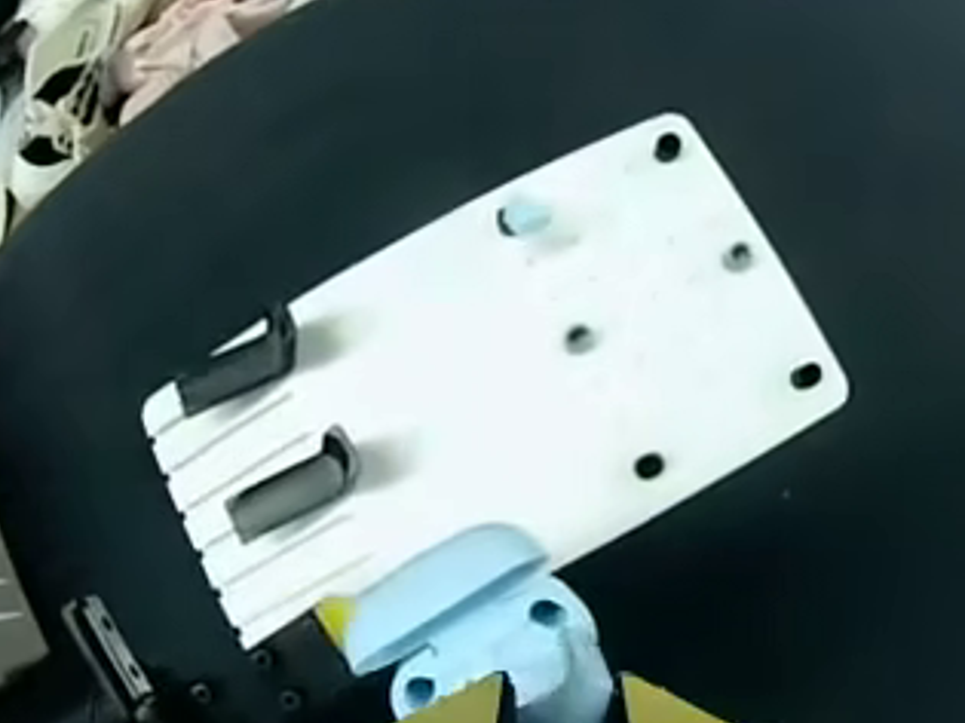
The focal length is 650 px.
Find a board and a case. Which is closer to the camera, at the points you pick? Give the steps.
Board: pixel (494, 356), depth ~ 27.0 cm
Case: pixel (485, 632), depth ~ 13.3 cm
Comparison: 13.3 < 27.0
Closer: case
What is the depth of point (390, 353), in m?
0.270
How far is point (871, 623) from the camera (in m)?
0.273
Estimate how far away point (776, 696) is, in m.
0.271
